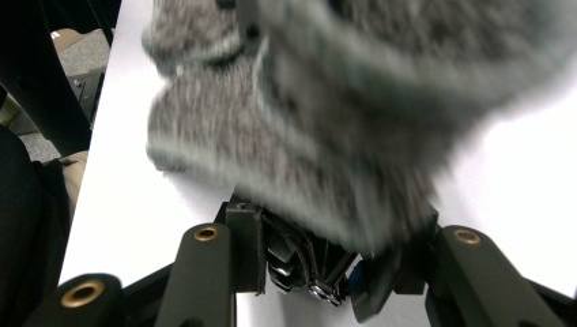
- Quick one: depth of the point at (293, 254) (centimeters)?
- 8.0 cm.
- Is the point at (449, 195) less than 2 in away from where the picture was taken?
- Nope.
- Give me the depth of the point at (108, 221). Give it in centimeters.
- 14.1 cm.
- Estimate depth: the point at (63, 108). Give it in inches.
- 15.8 in.
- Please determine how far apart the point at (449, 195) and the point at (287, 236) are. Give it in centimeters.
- 9.6 cm.
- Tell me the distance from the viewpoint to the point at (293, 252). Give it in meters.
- 0.080 m.
